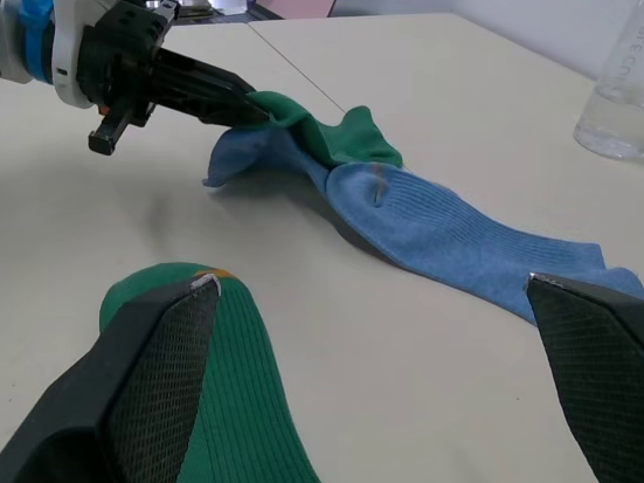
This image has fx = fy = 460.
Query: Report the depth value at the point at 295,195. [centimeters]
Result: 33.6
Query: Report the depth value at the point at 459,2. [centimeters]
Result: 79.3
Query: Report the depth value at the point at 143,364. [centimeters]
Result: 6.6
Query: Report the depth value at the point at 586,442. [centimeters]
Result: 7.8
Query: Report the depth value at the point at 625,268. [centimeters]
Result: 28.4
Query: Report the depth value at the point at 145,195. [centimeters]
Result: 32.1
